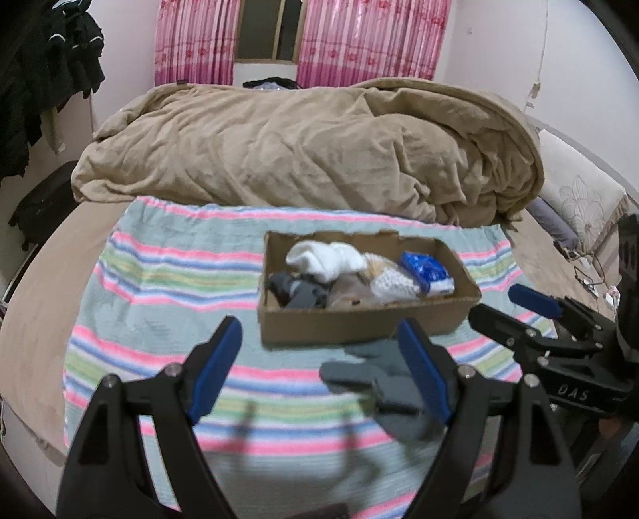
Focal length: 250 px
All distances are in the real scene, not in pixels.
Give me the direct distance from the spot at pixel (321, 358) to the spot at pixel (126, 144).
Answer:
Approximately 0.593m.
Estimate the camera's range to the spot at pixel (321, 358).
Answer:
Approximately 0.244m.
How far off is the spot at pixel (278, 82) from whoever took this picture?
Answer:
Approximately 0.951m.
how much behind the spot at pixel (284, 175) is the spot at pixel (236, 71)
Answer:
Approximately 1.498m.
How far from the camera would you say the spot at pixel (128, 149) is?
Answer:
Approximately 0.387m.
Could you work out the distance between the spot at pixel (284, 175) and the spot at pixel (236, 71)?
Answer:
Approximately 2.491m.
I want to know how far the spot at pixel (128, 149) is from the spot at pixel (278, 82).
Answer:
Approximately 0.863m.
